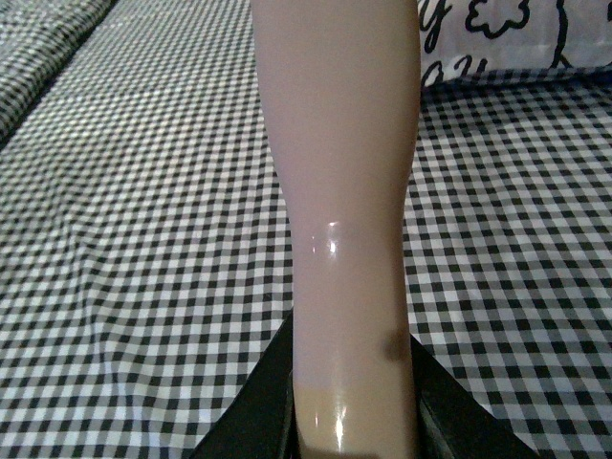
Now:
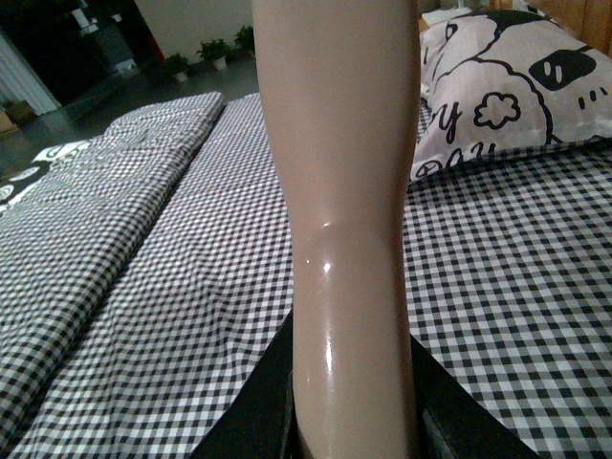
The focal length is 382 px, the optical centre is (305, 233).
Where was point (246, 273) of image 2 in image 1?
[135, 215]
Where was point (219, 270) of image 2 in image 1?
[98, 208]
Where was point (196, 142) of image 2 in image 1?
[84, 23]
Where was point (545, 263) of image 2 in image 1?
[539, 232]
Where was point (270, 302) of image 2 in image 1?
[164, 262]
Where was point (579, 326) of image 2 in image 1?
[582, 326]
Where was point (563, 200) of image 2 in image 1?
[561, 146]
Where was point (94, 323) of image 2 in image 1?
out of view
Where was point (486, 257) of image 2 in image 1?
[462, 218]
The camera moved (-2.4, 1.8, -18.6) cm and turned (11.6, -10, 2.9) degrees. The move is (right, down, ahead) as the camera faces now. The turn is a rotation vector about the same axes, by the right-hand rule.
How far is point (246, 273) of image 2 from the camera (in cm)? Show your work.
Same point in image 1: (135, 215)
Lens distortion: small
With the camera's turn undone = (135, 215) rotated by (-11.6, 10, -2.9) degrees = (210, 298)
Disparity in x = 210 - 246 = -36 px
Pixels from centre = 210 - 305 = -95 px
Depth = (focal length * move right - pixels from centre * move ahead) / disparity = (382 * (-2.4) - (-95) * (-18.6)) / (-36) = (-916.8 - 1767) / (-36) = -2683.8 / (-36) = 74.6 cm
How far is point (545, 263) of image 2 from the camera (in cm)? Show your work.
Same point in image 1: (539, 232)
Lens distortion: small
With the camera's turn undone = (539, 232) rotated by (-11.6, 10, -2.9) degrees = (650, 300)
Disparity in x = 650 - 545 = 105 px
Pixels from centre = 650 - 305 = 345 px
Depth = (focal length * move right - pixels from centre * move ahead) / disparity = (382 * (-2.4) - 345 * (-18.6)) / 105 = (-916.8 - (-6417)) / 105 = 5500.2 / 105 = 52.4 cm
